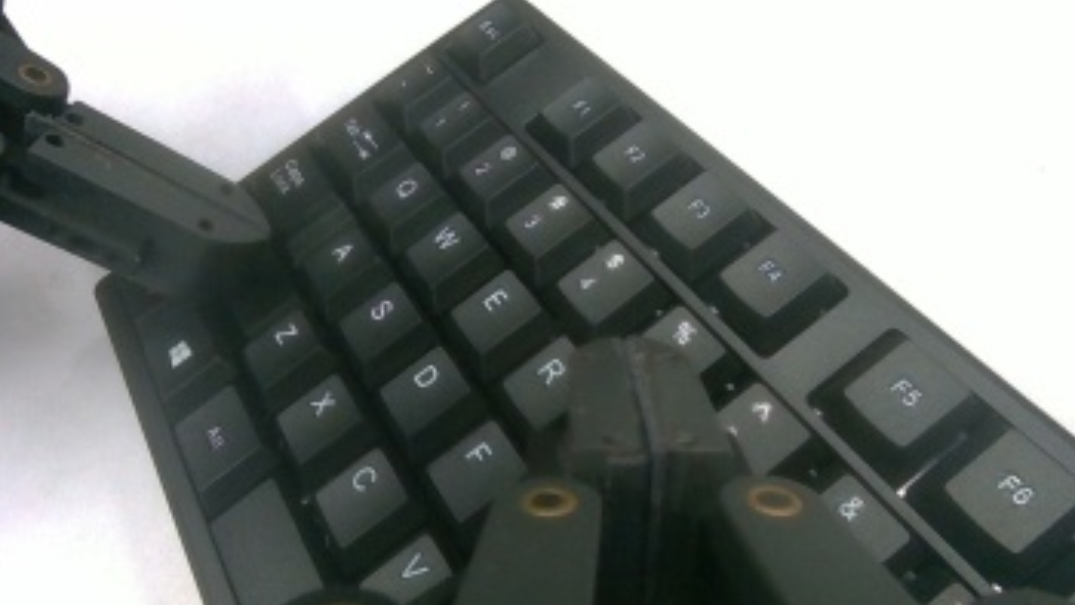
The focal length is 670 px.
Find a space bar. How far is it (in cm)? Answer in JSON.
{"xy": [274, 575], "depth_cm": 11.4}
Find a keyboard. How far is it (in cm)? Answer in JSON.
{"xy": [514, 219], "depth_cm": 13.2}
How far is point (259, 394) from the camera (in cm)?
13.2
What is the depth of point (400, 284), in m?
0.14
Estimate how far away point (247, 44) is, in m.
0.21
